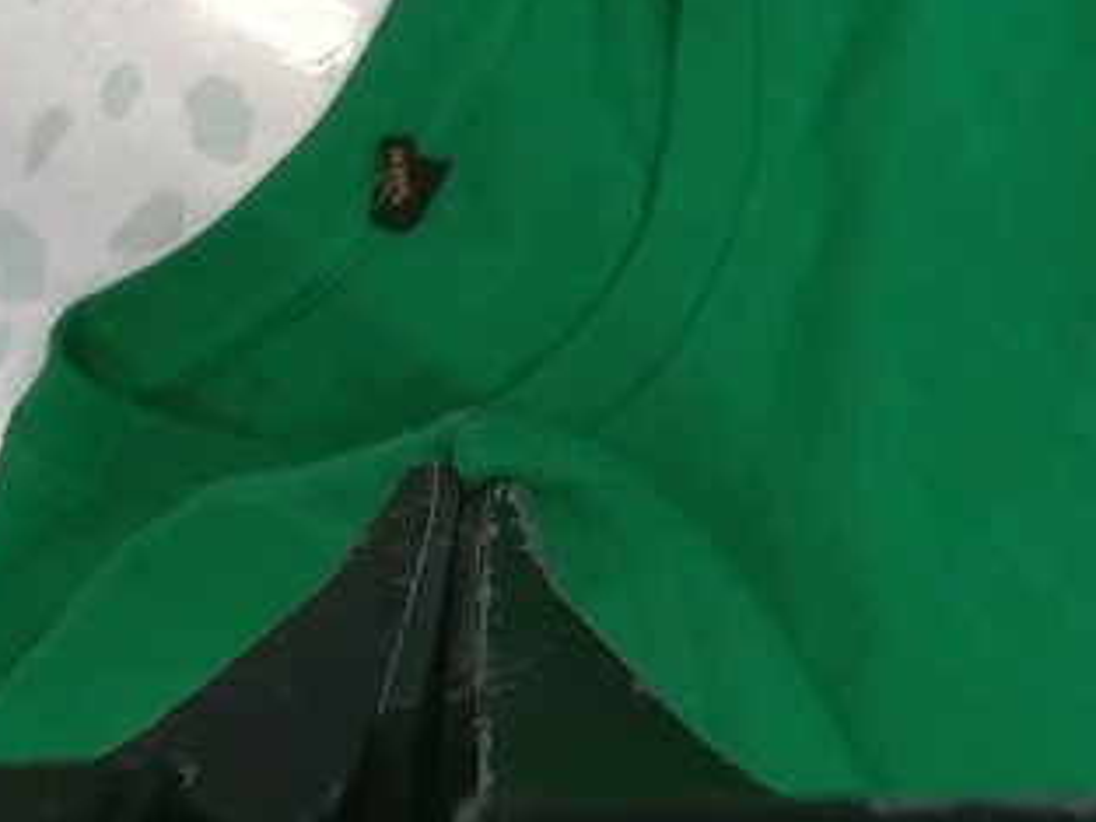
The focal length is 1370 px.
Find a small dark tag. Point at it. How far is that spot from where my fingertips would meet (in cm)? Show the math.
Where the fingertips would meet: pixel (461, 502), depth: about 14.8 cm
Small dark tag: pixel (411, 176), depth: about 27.6 cm
Forward = object depth - fingertip depth = 27.6 - 14.8 = 12.8 cm
Right of the fingertips: about -1.7 cm
Down from the fingertips: about -4.5 cm
Total distance = sqrt(forward^2 + right^2 + down^2) = sqrt(12.8^2 + (-1.7)^2 + (-4.5)^2) = 13.7 cm
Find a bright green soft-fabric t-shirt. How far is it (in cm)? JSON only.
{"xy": [1010, 36], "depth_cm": 28.9}
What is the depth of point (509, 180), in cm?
28.1
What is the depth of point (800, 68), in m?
0.28
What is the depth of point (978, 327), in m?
0.29
